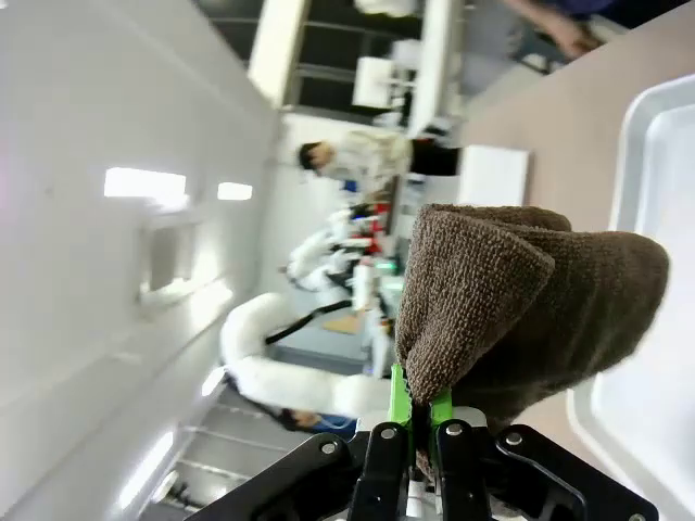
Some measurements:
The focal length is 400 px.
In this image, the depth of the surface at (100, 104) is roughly 73.3 in.
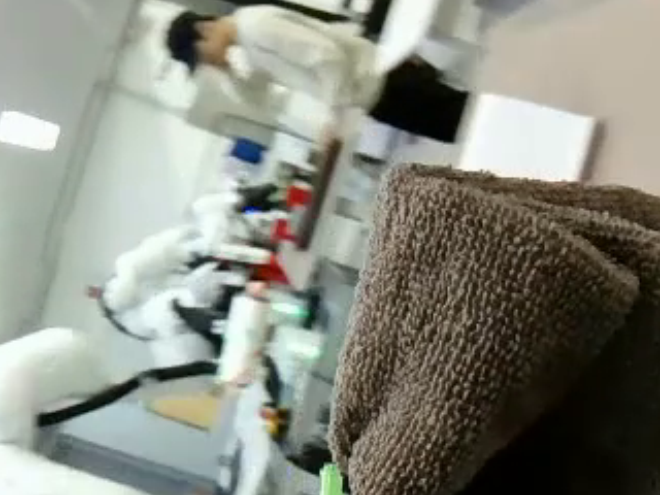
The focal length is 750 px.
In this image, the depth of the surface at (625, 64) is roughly 24.7 in.
